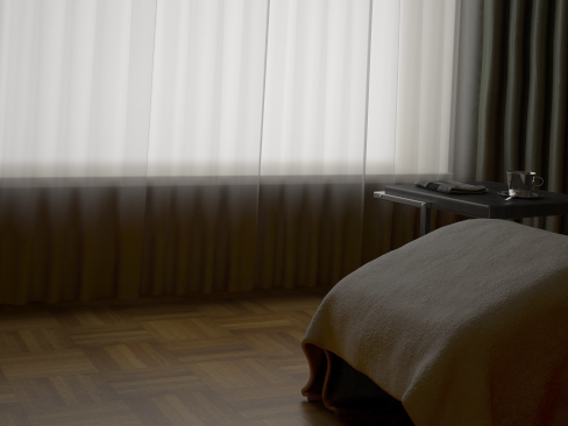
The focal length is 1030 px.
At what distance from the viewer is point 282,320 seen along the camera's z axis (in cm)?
378

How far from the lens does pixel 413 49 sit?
421 cm

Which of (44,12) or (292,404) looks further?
(44,12)

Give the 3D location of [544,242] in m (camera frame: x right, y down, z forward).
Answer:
(0.65, 0.07, 2.58)

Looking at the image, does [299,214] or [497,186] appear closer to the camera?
[497,186]

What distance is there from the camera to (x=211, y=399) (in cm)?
291

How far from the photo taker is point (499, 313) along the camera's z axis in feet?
7.58

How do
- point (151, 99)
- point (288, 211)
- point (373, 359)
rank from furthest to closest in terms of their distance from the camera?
point (288, 211) > point (151, 99) > point (373, 359)

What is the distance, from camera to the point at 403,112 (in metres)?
4.26

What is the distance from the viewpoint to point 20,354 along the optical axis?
129 inches

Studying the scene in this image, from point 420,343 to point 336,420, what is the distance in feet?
1.67

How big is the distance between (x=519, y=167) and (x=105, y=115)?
1.74 metres

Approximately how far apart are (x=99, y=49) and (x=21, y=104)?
1.08 feet

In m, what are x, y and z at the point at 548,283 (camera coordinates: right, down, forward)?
(0.60, 0.16, 2.36)

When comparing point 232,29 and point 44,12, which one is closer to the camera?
point 44,12

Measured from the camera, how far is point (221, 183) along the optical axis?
3983 mm

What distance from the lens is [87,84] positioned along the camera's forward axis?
3.71 meters

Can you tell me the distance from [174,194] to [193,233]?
0.17 m

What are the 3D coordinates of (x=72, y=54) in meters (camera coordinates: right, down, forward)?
(-0.75, -0.56, 3.64)

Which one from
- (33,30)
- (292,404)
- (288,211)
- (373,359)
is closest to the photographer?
(373,359)

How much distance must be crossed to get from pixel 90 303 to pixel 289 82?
1.13 meters

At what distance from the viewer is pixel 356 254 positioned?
13.8 ft

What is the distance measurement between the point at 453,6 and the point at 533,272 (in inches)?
84.4
